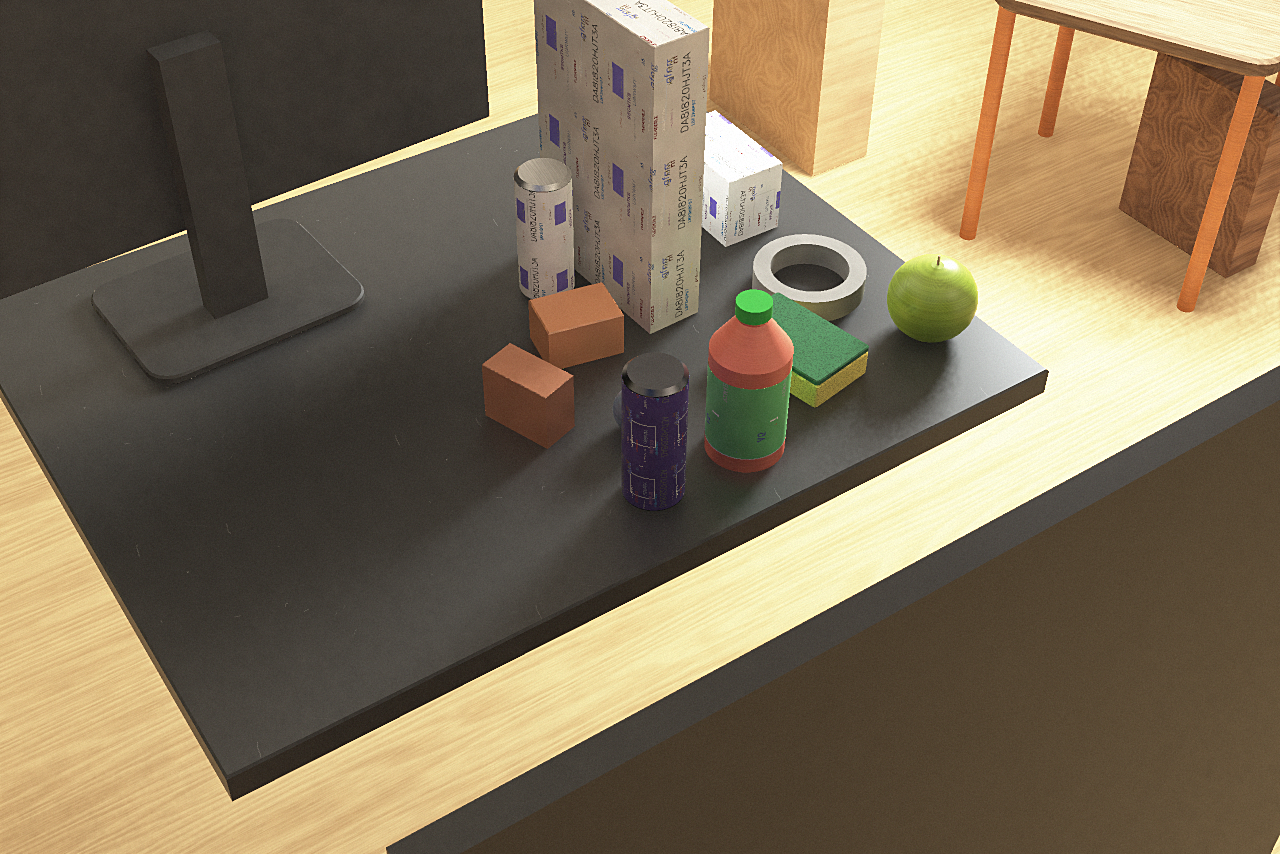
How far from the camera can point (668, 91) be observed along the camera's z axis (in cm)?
133.7

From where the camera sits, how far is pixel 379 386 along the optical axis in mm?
1445

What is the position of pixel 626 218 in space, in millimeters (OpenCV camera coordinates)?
(-12, -188, 1450)

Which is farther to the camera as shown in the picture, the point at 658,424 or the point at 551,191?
the point at 551,191

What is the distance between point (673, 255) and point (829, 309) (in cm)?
16.3

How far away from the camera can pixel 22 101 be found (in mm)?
1291

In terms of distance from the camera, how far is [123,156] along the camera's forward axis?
1.374 meters

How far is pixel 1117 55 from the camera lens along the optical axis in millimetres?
3216

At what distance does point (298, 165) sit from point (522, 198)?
0.216 metres

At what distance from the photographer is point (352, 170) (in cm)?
289.2

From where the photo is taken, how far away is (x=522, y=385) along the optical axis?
4.454 ft

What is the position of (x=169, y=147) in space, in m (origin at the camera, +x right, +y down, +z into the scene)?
(-0.407, -0.242, 1.391)

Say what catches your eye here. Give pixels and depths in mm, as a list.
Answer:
- bottle [748,387]: 1302 mm
- monitor [208,147]: 1390 mm

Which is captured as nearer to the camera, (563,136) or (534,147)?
(563,136)

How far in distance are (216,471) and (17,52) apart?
1.216 feet

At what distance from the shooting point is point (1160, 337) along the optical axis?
8.399ft

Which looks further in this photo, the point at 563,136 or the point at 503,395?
the point at 563,136

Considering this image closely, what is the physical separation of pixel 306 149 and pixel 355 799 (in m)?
0.818
